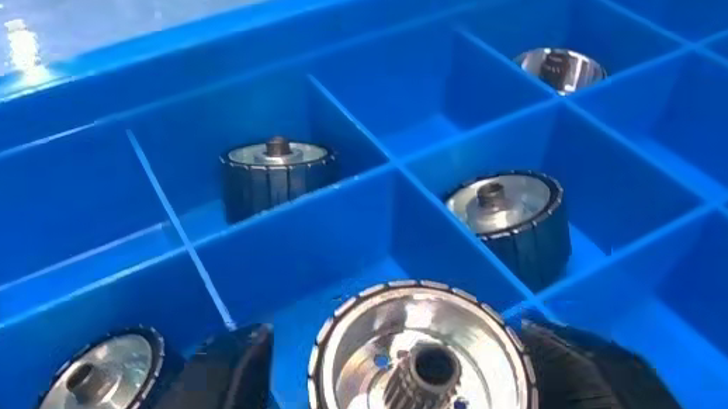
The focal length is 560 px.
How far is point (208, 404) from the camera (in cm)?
7.3
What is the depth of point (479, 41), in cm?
18.1
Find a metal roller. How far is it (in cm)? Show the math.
Pixel: (420, 380)
Opposite edges: (309, 399), (537, 399)
Size in the image = 537 - 309 = 228 px
Physical size ≈ 3.9 cm
Depth = focal length × physical size / size in the image = 560 × 3.9 / 228 = 9.6 cm
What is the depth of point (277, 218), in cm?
13.3
